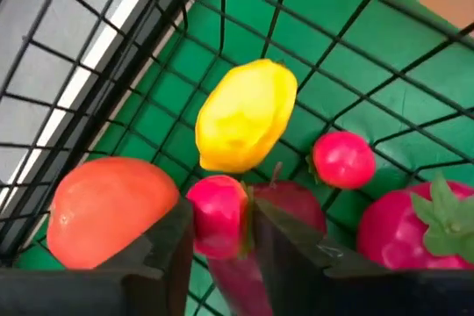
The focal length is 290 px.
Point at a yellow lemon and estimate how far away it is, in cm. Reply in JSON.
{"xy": [247, 115], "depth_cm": 14.1}
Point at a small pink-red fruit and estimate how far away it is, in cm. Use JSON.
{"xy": [214, 213], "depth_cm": 10.0}
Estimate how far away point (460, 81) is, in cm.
16.2
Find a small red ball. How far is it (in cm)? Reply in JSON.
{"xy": [343, 158], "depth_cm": 14.9}
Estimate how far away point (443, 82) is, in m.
0.164
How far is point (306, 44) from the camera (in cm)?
17.9
